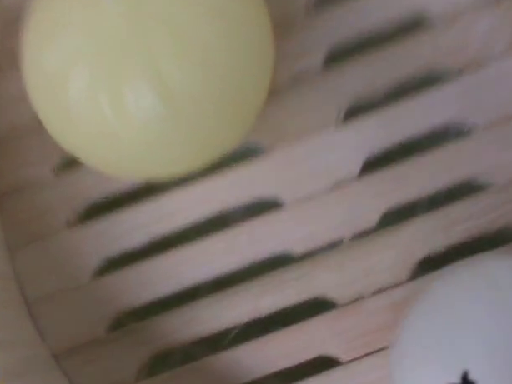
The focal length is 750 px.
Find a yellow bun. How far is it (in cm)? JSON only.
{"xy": [146, 58], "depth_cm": 16.8}
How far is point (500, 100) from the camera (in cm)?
19.8
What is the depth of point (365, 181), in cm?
20.1
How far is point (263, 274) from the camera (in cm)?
20.2
